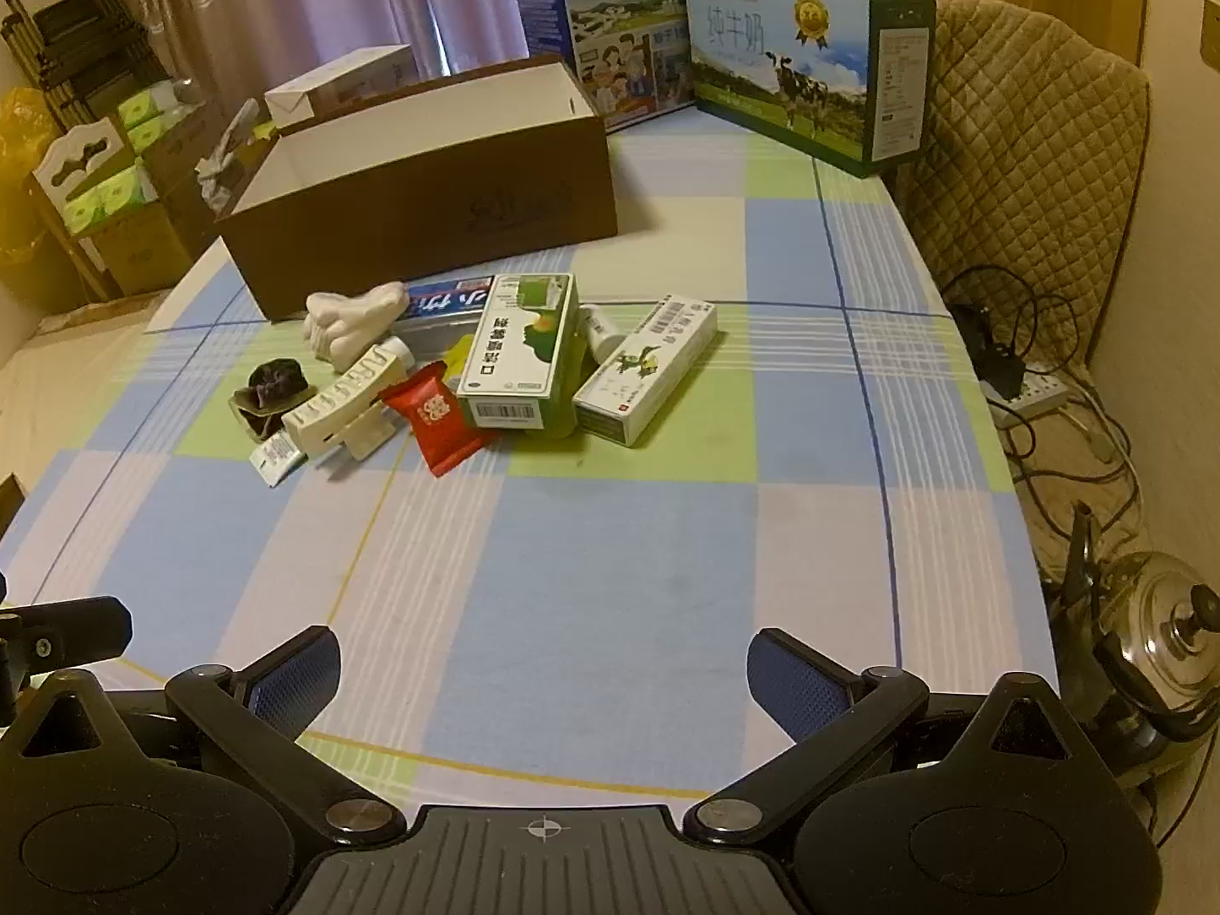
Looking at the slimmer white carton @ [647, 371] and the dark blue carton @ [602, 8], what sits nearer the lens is the slimmer white carton.
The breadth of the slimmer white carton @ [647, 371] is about 4.5cm.
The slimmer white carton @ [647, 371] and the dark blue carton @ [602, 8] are 49.4cm apart.
